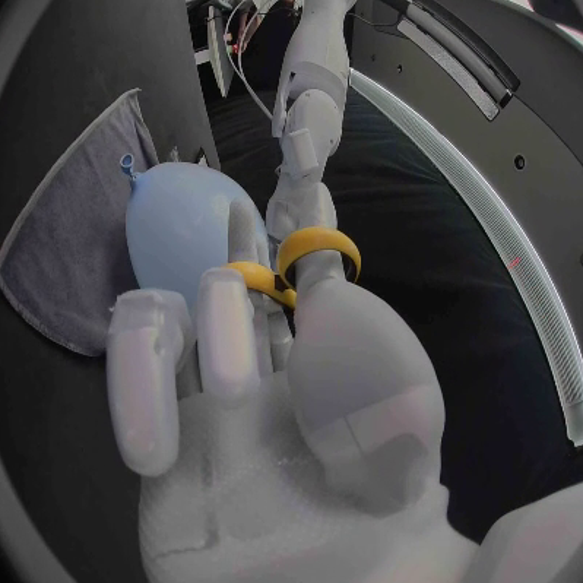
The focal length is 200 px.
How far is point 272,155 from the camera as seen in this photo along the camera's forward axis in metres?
1.345

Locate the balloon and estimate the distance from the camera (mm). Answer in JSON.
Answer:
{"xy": [184, 237], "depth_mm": 162}

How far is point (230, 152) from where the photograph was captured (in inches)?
55.20

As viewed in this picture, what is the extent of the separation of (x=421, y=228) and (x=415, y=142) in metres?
0.975

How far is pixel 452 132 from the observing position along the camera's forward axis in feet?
3.313

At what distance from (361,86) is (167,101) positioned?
2.727 metres

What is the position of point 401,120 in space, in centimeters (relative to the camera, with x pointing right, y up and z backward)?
(109.4, 139.3, -149.8)

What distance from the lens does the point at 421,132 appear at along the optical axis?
1298mm

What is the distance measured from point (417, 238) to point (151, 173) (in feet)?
4.022

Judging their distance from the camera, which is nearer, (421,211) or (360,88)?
(421,211)

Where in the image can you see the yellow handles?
(295, 268)

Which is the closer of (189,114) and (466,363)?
(189,114)

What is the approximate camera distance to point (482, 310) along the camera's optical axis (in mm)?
767

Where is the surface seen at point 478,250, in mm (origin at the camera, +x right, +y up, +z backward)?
(1228, 200, -917)

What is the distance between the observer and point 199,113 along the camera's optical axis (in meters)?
0.488

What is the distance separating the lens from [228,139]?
1.508m

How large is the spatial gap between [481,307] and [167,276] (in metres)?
1.318

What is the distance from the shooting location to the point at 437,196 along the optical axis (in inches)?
44.69
